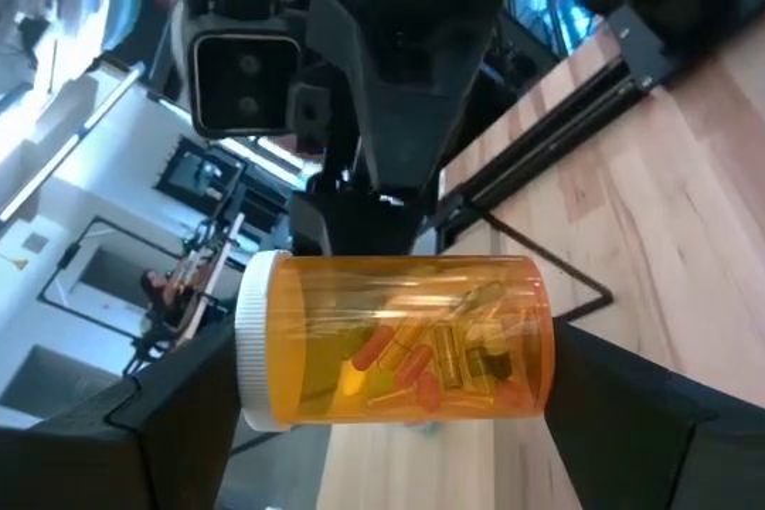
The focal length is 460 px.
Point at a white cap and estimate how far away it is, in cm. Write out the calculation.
Location: (258, 271)
Endpoints: (262, 252), (262, 431)
Apparent size = 431 - 252 = 179 px
Physical size ~ 3.8 cm
Depth = focal length * physical size / apparent size = 460 * 3.8 / 179 = 9.8 cm
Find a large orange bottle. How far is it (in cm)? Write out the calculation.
Location: (384, 339)
Endpoints: (236, 342), (552, 326)
Apparent size = sqrt((552 - 236)**2 + (342 - 326)**2) = 316 px
Physical size ~ 6.4 cm
Depth = focal length * physical size / apparent size = 460 * 6.4 / 316 = 9.3 cm
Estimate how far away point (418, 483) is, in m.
0.289
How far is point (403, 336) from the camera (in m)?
0.092
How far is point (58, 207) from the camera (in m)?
4.161
